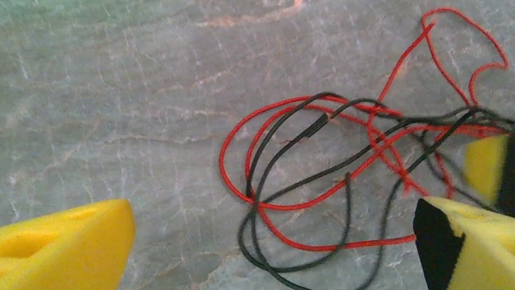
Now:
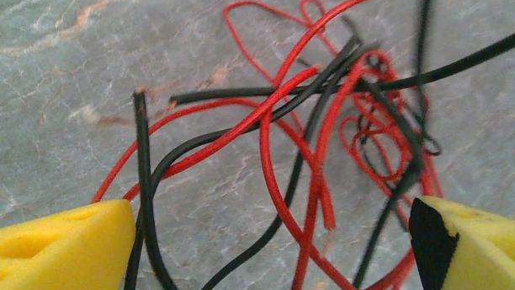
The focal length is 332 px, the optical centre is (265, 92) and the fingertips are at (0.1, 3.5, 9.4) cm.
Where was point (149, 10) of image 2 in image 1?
[348, 2]
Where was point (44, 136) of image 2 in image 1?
[267, 89]
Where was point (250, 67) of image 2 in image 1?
[427, 69]
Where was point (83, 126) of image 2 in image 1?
[293, 88]
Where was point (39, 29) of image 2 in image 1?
[268, 4]
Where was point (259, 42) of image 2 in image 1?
[437, 47]
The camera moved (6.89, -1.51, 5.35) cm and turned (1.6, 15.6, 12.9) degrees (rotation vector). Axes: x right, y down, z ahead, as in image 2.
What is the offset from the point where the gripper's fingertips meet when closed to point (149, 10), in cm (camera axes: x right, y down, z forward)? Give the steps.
Same point in image 1: (348, 2)
Lens distortion: small
Without the rotation = (348, 2) rotated by (-1.6, -15.6, -12.9) degrees = (236, 8)
Shift in x = 236 − 149 = 87 px
Pixels from centre = 236 − 265 = -29 px
Depth = (focal length × move right − pixels from centre × move ahead) / shift = (332 × 6.89 − (-29) × 5.35) / 87 = (2287.48 − (-155.15)) / 87 = 2442.63 / 87 = 28.1 cm
Right of the camera = (x − centre x) × depth / focal length = (149 − 265) × 28.1 / 332 = -9.8 cm
Down from the camera = (y − centre y) × depth / focal length = (10 − 92) × 28.1 / 332 = -6.9 cm
From the fingertips = (right, down, depth) − fingertips = (-9.8, -6.9, 28.1) − (0.1, 3.5, 9.4) = (-9.9, -10.4, 18.7) cm
Between the fingers? no
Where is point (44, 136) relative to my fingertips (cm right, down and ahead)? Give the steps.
Same point in image 1: (267, 89)
Lens distortion: small
Without the rotation = (267, 89) rotated by (-1.6, -15.6, -12.9) degrees = (176, 108)
Shift in x = 176 − 44 = 132 px
Pixels from centre = 176 − 265 = -89 px
Depth = (focal length × move right − pixels from centre × move ahead) / shift = (332 × 6.89 − (-89) × 5.35) / 132 = (2287.48 − (-476.15)) / 132 = 2763.63 / 132 = 20.9 cm
Right of the camera ≈ -14.1 cm
Down from the camera ≈ 2.8 cm
From the fingertips = (right, down, depth) − fingertips = (-14.1, 2.8, 20.9) − (0.1, 3.5, 9.4) = (-14.2, -0.7, 11.5) cm
Between the fingers? no
